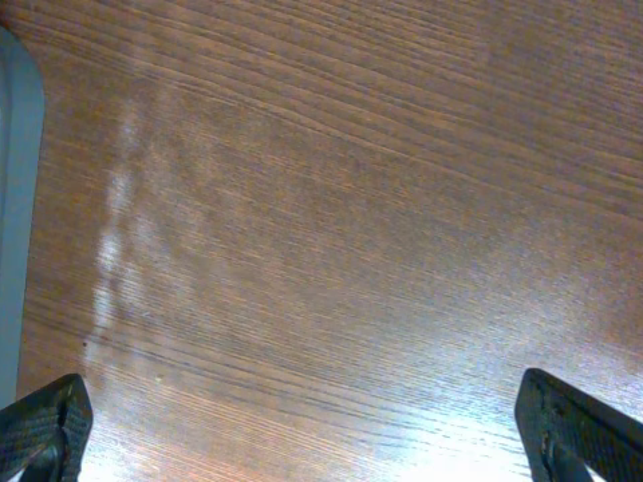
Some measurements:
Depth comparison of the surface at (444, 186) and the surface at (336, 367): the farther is the surface at (336, 367).
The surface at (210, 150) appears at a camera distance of 230 millimetres.
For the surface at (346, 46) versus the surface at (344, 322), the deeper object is the surface at (344, 322).
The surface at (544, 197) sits 220 millimetres from the camera.
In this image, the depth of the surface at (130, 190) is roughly 241 millimetres.
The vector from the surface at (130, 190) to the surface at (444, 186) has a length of 170 millimetres.
